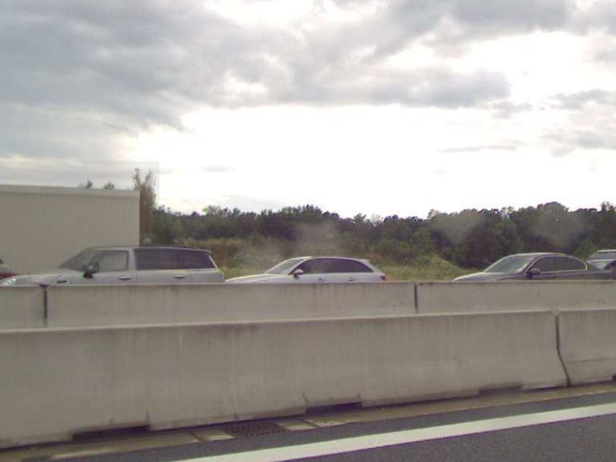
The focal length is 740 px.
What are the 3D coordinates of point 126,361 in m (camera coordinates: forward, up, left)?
(6.01, -1.01, 1.46)

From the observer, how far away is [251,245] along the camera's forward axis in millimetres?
61813

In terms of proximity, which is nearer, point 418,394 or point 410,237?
point 418,394

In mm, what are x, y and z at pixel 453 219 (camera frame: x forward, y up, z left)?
(72325, 1053, -14437)

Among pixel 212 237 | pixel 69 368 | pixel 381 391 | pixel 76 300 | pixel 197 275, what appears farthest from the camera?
pixel 212 237

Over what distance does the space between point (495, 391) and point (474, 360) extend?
1.22 ft

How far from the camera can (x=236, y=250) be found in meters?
60.6

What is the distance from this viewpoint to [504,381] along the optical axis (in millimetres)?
7827

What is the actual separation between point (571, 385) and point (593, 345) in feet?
2.64

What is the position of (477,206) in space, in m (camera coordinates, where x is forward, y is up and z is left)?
(72.26, 2.35, -16.88)

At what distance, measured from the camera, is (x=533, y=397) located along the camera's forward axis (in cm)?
725

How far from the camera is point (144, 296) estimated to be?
10608mm

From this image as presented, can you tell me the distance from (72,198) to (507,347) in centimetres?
1834

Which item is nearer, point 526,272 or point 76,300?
point 76,300

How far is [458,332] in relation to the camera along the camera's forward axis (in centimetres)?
765

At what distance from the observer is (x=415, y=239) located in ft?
237

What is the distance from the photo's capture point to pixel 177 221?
173ft

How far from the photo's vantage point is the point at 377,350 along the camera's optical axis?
7.13 metres

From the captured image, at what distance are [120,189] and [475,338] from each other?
1833 cm

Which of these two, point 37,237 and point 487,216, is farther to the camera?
point 487,216

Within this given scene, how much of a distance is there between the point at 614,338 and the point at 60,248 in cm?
1842

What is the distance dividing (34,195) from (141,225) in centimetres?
338

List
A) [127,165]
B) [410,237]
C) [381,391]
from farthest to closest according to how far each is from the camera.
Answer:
[410,237]
[127,165]
[381,391]
